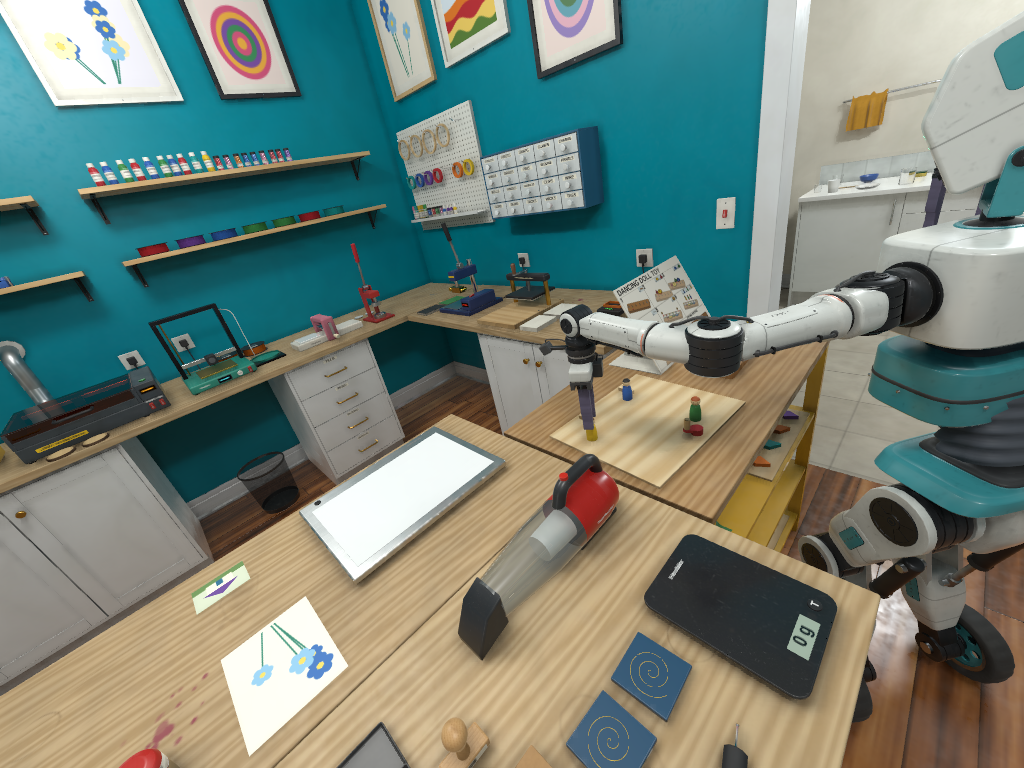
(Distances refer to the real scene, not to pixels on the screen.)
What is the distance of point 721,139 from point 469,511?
1.62m

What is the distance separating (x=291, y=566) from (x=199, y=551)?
5.499 feet

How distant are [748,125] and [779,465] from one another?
47.00 inches

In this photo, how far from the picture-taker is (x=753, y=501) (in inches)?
44.19

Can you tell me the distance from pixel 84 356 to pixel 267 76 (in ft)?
5.97

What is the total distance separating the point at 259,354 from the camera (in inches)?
95.26

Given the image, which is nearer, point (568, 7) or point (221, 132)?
point (568, 7)

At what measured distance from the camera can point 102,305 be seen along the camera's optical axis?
6.764ft

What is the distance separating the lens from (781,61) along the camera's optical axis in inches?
51.41

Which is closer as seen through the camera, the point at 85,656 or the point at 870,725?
the point at 85,656

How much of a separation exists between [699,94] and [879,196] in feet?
7.78

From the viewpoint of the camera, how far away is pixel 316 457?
8.649 ft

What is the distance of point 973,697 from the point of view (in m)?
1.11

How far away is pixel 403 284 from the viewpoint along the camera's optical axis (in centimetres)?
318.9

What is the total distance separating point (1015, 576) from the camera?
4.449ft

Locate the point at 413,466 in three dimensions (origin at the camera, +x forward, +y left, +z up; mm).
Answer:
(1062, 258, -216)

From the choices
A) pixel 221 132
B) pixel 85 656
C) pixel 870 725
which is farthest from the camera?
pixel 221 132

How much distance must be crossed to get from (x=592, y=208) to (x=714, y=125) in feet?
2.06

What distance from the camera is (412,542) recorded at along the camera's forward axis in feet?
2.81

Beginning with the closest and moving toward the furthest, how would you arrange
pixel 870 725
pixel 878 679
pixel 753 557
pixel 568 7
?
pixel 753 557, pixel 870 725, pixel 878 679, pixel 568 7

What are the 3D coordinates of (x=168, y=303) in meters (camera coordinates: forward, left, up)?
(2.237, 1.896, 0.444)

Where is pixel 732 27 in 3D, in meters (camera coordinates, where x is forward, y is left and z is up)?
(1.363, -0.742, 1.199)

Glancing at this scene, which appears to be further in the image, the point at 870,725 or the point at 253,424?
the point at 253,424
